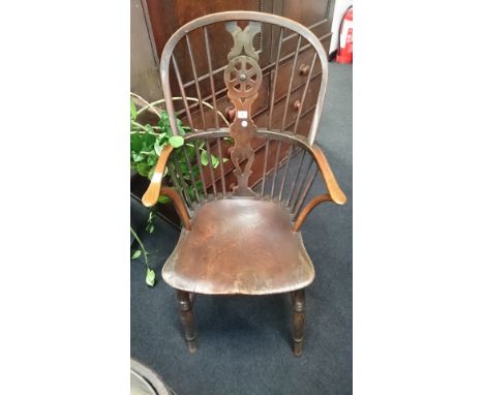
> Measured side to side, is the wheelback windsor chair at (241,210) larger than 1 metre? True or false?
false
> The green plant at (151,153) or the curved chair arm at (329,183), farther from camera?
the green plant
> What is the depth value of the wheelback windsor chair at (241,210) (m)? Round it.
about 1.4 metres
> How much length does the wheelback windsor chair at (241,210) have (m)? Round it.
about 1.1 metres
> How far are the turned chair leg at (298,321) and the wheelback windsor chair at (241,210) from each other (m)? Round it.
about 0.4 metres
